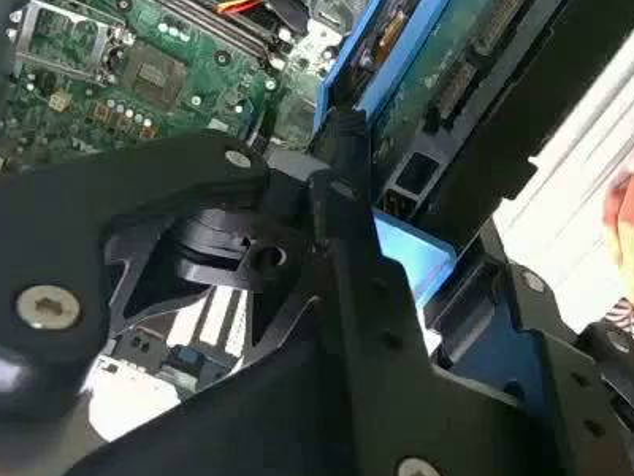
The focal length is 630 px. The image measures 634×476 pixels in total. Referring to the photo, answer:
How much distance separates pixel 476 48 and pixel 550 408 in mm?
65

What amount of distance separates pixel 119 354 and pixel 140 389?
0.028 metres

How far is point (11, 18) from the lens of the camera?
1.383 ft

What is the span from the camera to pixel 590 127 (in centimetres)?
47.5

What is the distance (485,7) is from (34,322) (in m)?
0.089

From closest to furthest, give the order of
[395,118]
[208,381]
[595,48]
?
[595,48] → [395,118] → [208,381]

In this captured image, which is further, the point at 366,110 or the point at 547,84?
the point at 366,110

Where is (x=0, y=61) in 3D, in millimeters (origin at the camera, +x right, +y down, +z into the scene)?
(-220, -124, 447)

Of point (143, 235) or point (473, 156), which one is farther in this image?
point (473, 156)

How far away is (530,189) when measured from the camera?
509 mm

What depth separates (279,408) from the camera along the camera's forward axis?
7.3 centimetres

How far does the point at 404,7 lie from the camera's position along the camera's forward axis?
0.159 meters

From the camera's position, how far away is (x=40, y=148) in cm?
50.6

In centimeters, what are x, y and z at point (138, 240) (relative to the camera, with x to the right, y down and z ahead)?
(-2.5, 0.0, 9.1)

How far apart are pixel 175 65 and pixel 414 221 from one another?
1.208 ft

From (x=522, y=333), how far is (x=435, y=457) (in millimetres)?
44

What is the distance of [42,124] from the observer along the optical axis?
1.622ft

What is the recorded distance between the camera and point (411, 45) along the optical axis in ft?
0.445

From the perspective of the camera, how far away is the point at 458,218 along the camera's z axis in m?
0.128

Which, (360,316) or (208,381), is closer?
(360,316)

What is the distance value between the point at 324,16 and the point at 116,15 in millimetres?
169

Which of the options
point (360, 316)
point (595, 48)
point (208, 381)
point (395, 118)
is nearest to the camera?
point (360, 316)

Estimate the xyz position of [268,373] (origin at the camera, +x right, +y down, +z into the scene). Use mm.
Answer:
(-6, 16, 77)
